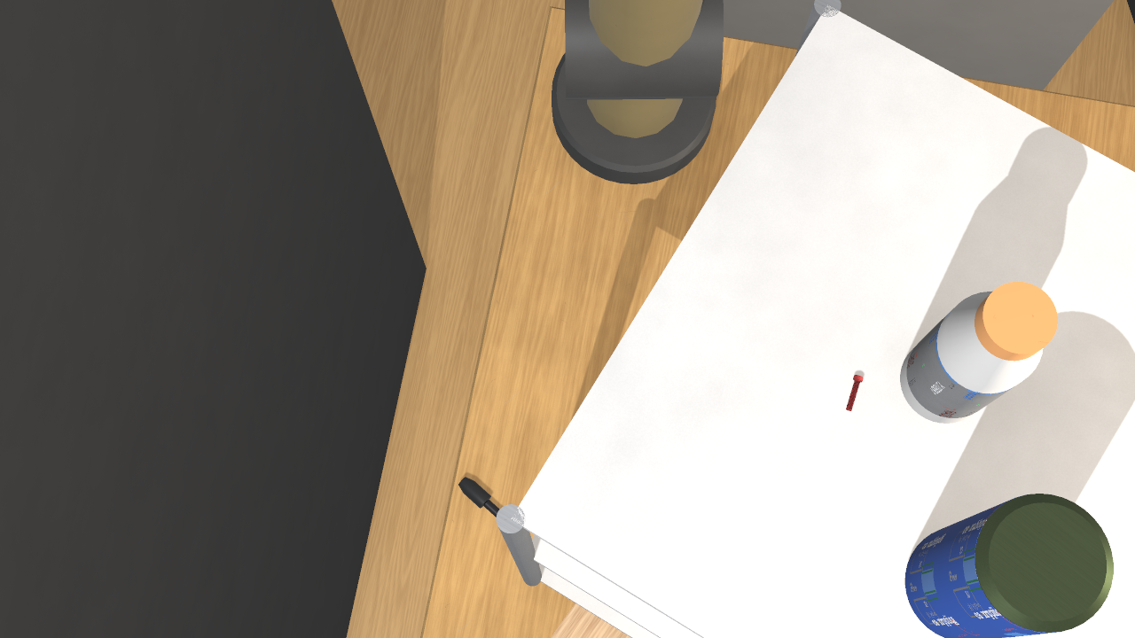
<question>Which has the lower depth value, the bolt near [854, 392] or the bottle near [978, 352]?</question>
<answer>Going with the bottle.</answer>
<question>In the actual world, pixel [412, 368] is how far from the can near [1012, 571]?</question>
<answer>Best guess: 156.7 cm.</answer>
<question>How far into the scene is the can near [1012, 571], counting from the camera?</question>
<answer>I'd say 57.1 cm.</answer>
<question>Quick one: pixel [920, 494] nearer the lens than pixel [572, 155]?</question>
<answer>yes</answer>
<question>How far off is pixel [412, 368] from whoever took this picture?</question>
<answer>Approximately 209.0 cm.</answer>
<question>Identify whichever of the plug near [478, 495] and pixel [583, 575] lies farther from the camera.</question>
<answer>The plug near [478, 495] is further away.</answer>
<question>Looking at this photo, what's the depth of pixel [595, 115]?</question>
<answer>113.0 cm, roughly.</answer>
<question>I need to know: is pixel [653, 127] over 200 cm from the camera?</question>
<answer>no</answer>
